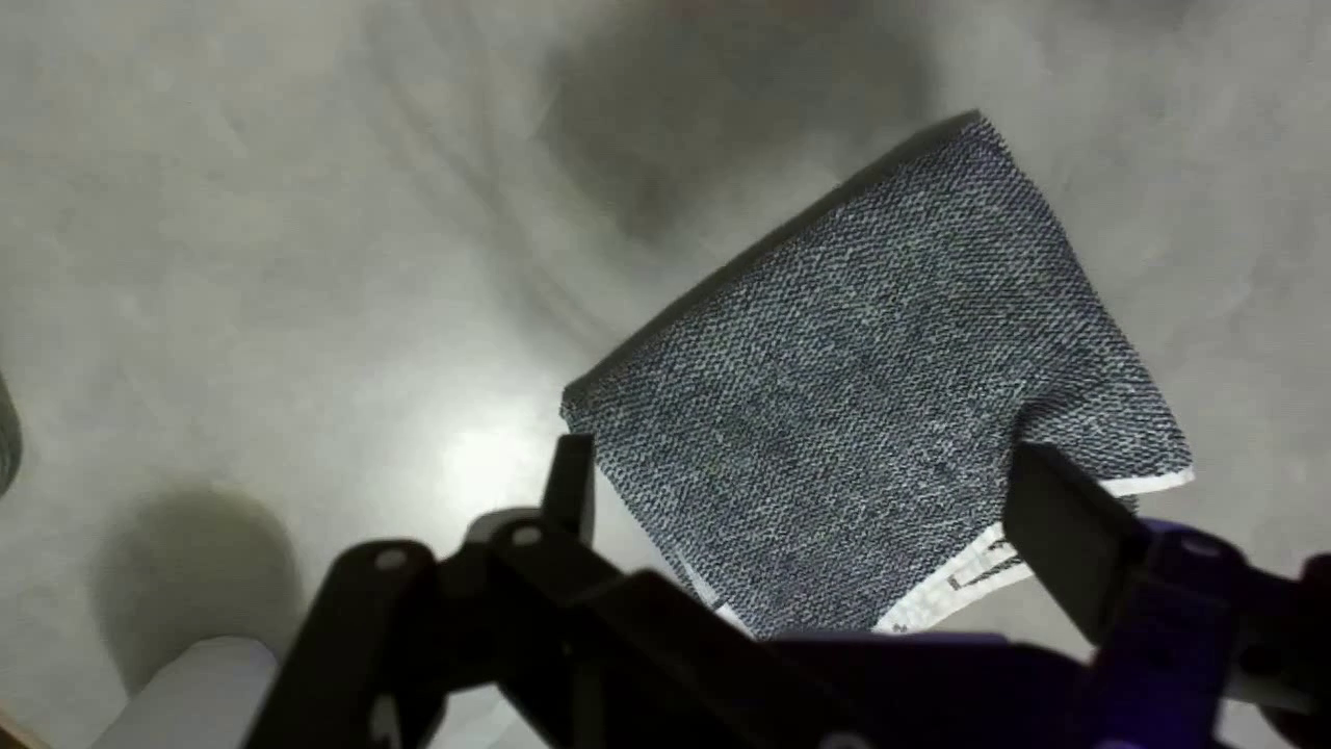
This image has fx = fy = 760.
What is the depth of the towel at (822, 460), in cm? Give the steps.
Physical size ≈ 22.8 cm
Edge pixels: (671, 562), (1089, 283)
Size in the image = √((1089 - 671)² + (562 - 283)²) = 503 px
Depth = focal length × physical size / size in the image = 760 × 22.8 / 503 = 34.4 cm
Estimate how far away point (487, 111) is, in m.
0.351
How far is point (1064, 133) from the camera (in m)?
0.382
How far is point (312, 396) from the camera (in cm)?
36.7
